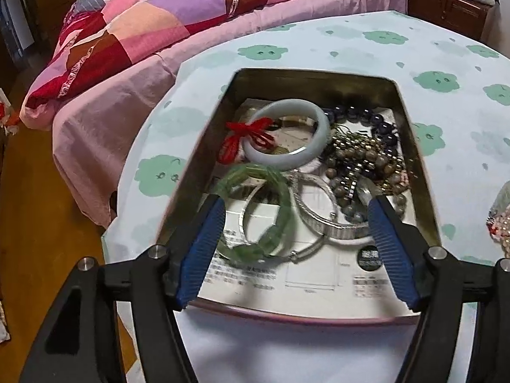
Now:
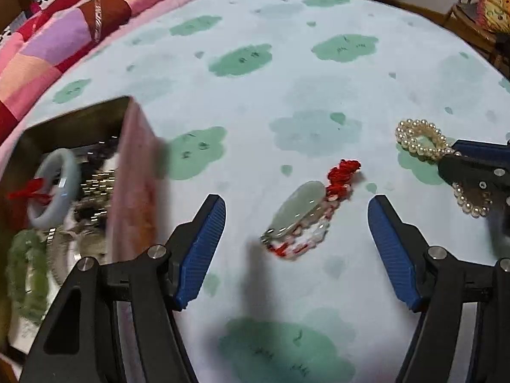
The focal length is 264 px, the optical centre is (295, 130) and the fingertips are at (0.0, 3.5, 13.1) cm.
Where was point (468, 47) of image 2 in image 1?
out of view
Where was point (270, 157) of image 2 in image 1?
[474, 156]
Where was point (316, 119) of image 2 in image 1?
[496, 139]
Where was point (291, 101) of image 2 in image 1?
[478, 122]
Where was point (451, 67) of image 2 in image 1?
out of view
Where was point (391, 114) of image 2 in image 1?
out of view
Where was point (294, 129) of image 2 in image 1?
[485, 142]
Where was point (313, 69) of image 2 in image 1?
[487, 104]
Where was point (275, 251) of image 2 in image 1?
[490, 229]
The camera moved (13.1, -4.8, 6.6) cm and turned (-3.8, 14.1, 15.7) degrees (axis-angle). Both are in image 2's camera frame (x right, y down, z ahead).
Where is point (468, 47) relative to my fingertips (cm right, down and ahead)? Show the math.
Same point in image 1: out of view, so can't triangulate
Depth by eye ≈ 24.9 cm
Right of the camera ≈ 20.2 cm
Down from the camera ≈ -9.6 cm
From the fingertips = (right, down, depth) − fingertips = (20.2, -9.6, 24.9) − (0.0, 3.5, 13.1) = (20.2, -13.1, 11.8) cm
Would closing now pinch that exact spot? no
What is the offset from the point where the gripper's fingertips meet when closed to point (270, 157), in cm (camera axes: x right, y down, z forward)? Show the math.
Same point in image 1: (474, 156)
Lens distortion: too large to triangulate
Depth by eye ≈ 17.8 cm
Right of the camera = (x − centre x) × depth ÷ focal length = (270 − 295) × 17.8 ÷ 264 = -1.7 cm
Down from the camera = (y − centre y) × depth ÷ focal length = (157 − 130) × 17.8 ÷ 264 = 1.8 cm
From the fingertips = (right, down, depth) − fingertips = (-1.7, 1.8, 17.8) − (0.0, 3.5, 13.1) = (-1.7, -1.7, 4.7) cm
Would closing now pinch that exact spot? no
